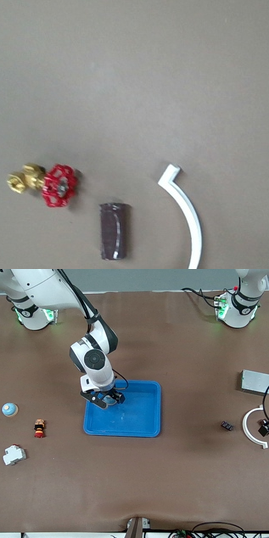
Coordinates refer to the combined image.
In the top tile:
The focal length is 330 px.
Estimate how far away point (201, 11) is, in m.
0.377
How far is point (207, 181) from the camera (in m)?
0.367
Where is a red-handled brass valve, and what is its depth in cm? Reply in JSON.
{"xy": [47, 185], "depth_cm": 36.4}
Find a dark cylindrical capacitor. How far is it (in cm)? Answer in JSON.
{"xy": [113, 231], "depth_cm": 36.7}
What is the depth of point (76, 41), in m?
0.415
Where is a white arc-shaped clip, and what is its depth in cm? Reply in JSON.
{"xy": [196, 249], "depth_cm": 34.6}
